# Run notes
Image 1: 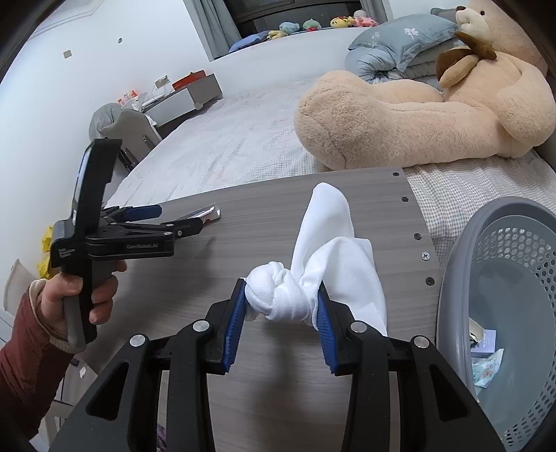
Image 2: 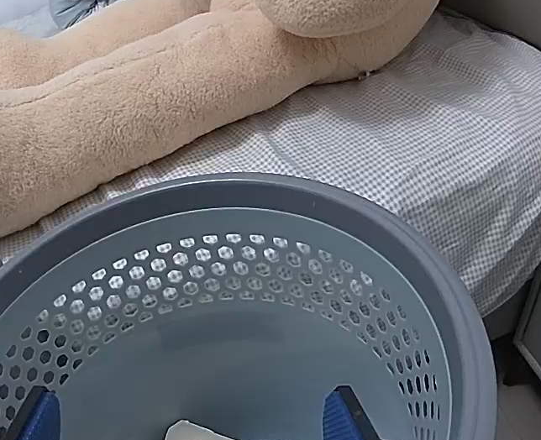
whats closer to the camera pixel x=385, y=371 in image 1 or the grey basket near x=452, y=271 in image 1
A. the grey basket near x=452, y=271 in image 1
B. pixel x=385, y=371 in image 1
B.
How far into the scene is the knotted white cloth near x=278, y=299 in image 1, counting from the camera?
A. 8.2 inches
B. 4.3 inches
B.
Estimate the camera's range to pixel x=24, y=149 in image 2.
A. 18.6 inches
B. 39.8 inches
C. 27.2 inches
A.
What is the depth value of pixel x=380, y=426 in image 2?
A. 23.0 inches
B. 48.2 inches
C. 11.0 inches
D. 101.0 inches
C.
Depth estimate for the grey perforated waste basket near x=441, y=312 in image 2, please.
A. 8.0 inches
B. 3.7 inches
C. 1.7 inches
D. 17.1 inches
A.
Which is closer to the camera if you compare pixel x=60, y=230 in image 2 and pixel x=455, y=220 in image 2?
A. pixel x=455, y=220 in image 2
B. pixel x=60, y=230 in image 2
B.
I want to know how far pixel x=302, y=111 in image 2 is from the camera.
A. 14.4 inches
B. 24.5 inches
B.
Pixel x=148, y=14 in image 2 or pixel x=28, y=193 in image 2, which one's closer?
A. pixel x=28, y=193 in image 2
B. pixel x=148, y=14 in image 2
A.
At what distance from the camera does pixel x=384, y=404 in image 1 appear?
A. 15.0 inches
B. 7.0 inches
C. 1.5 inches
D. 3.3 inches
C.
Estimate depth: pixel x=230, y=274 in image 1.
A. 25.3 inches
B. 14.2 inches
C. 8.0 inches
C.
